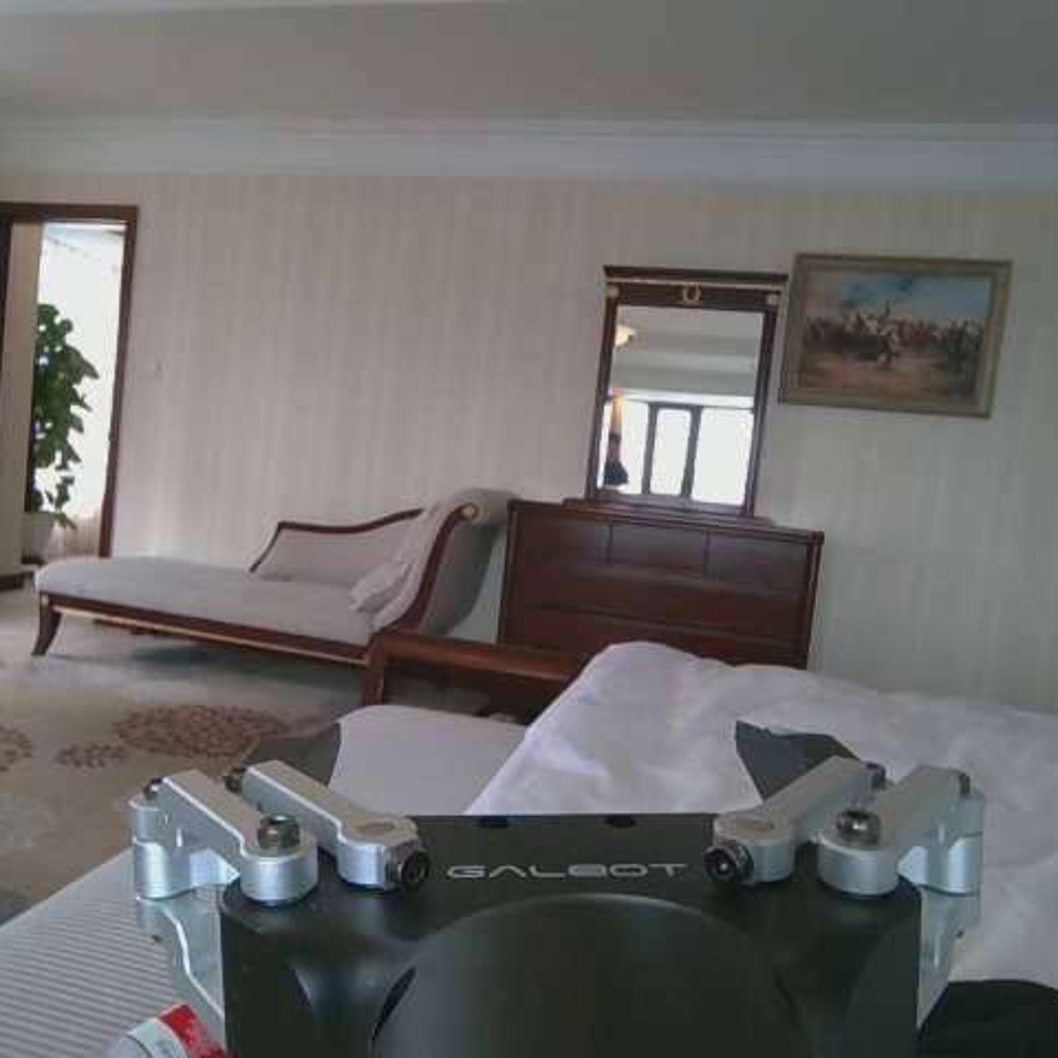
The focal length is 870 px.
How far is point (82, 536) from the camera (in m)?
4.680
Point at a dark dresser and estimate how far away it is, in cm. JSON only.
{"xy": [664, 578], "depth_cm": 317.7}
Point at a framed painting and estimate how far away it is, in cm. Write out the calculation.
Pixel: (891, 331)
Endpoints: (786, 324), (999, 340)
Size in pixels = √((999 - 786)² + (340 - 324)²) = 214 px
Actual size ≈ 78.8 cm
Distance = focal length × actual size / size in pixels = 870 × 78.8 / 214 = 320.4 cm
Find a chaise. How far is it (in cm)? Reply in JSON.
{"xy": [258, 583], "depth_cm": 366.4}
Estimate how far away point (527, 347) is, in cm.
371.1
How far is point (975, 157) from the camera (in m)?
3.271
